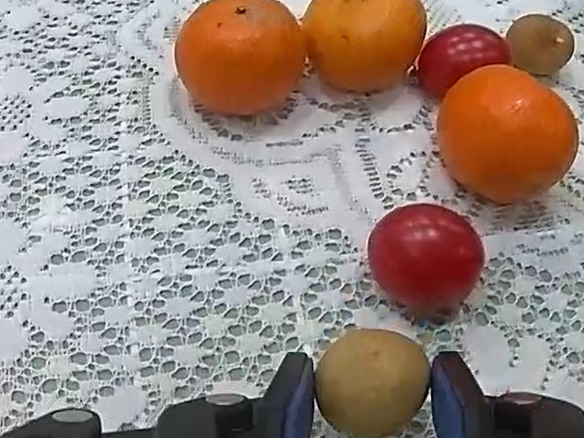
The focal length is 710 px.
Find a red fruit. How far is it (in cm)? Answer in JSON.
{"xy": [462, 47], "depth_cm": 25.2}
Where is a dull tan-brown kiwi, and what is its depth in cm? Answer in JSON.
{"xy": [374, 375], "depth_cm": 15.1}
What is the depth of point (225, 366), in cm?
18.4
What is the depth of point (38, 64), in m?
0.240
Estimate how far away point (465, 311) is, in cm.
21.0
